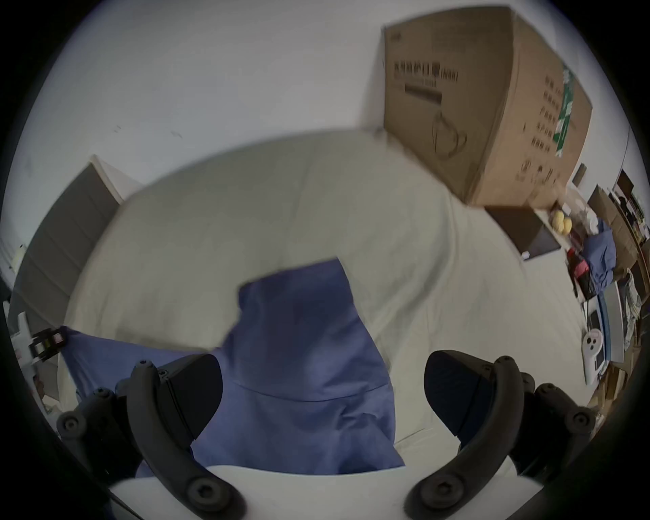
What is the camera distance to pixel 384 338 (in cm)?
22.1

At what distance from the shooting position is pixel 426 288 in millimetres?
254

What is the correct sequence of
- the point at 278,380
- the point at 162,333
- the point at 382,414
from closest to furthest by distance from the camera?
the point at 382,414 < the point at 278,380 < the point at 162,333

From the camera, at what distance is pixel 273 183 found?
17.50 inches

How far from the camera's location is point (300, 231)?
13.27 inches

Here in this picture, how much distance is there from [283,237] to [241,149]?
0.589 metres

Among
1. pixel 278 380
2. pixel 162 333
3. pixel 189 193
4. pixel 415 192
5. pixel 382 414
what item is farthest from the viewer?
pixel 189 193

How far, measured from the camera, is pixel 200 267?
30.9cm

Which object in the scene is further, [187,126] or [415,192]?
[187,126]

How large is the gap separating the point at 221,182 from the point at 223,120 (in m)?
0.383

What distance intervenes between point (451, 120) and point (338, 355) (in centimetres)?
54.3

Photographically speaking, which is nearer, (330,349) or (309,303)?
(330,349)

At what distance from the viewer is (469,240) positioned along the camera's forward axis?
298mm

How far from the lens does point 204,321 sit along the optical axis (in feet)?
0.814

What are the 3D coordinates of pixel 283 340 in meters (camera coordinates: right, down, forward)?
(-0.051, 0.099, 0.221)

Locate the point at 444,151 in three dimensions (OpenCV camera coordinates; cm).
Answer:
(30.8, -28.0, 38.2)

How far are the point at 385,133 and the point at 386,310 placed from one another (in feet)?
2.318

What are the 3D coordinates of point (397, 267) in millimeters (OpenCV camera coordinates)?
(110, 11, 279)

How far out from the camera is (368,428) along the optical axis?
15.3 centimetres

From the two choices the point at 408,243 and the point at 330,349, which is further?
the point at 408,243

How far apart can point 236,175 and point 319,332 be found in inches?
20.29

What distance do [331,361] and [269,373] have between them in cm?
7.7

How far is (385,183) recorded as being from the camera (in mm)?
411
